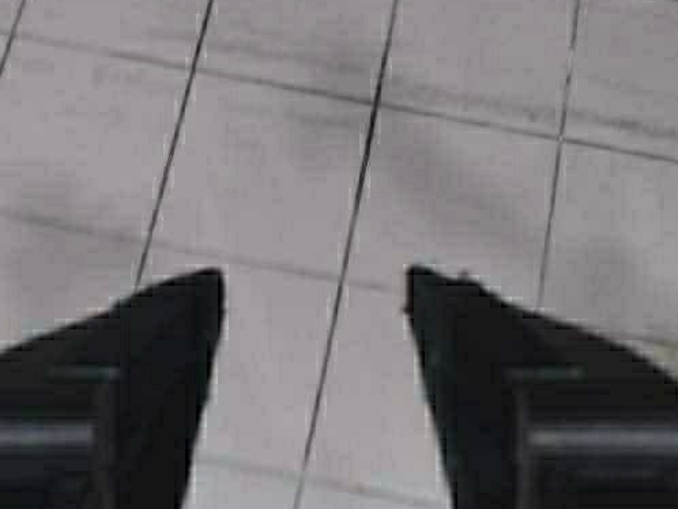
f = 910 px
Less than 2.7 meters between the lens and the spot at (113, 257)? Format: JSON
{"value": true}
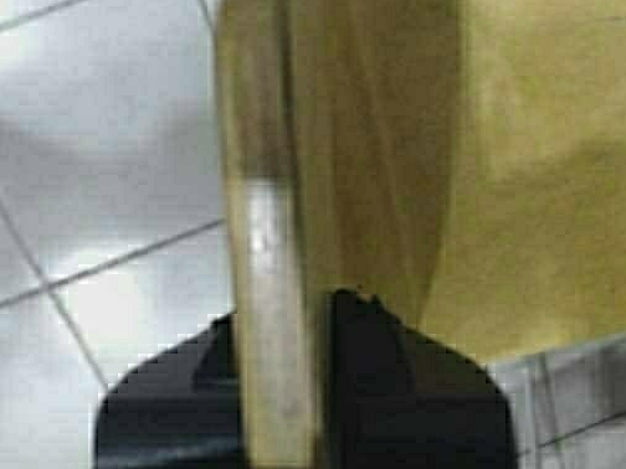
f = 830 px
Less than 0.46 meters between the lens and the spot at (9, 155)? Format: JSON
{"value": false}
